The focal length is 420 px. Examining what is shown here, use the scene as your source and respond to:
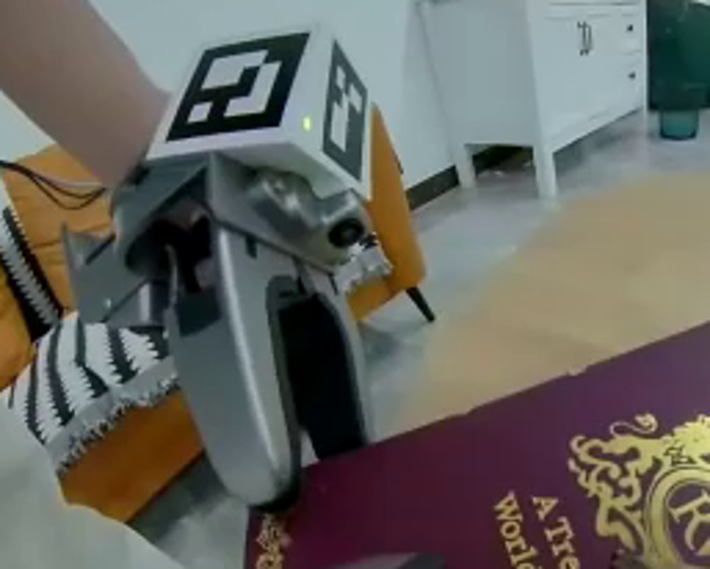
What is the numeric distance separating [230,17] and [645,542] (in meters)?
1.481

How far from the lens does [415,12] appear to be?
1487mm

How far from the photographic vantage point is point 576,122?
143.7 cm

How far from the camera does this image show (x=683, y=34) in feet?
5.340

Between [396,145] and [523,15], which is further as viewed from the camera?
[396,145]

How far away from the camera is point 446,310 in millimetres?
1094

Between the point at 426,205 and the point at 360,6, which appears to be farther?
the point at 426,205

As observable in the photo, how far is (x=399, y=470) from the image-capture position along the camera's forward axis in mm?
126

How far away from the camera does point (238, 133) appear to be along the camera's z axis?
163mm

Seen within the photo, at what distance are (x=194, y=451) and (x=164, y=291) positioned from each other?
685 mm

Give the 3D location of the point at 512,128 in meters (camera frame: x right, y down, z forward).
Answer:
(0.534, -0.591, 1.445)

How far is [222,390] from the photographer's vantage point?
0.152m

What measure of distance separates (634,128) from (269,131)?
241.2cm

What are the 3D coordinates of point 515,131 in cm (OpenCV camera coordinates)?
(54.4, -58.0, 144.1)

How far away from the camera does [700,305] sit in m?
0.192

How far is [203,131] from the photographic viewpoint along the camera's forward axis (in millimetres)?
168

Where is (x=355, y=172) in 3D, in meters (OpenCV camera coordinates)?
(-0.001, -0.055, 0.215)

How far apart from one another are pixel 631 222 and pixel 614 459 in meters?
0.280

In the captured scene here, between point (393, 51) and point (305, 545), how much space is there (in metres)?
1.657

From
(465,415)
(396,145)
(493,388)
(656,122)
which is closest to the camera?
(465,415)

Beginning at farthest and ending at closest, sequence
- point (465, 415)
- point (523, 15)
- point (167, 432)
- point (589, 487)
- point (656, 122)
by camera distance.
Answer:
point (656, 122)
point (523, 15)
point (167, 432)
point (465, 415)
point (589, 487)

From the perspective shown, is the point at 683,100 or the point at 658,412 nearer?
the point at 658,412

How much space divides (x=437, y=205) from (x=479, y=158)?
1.172ft
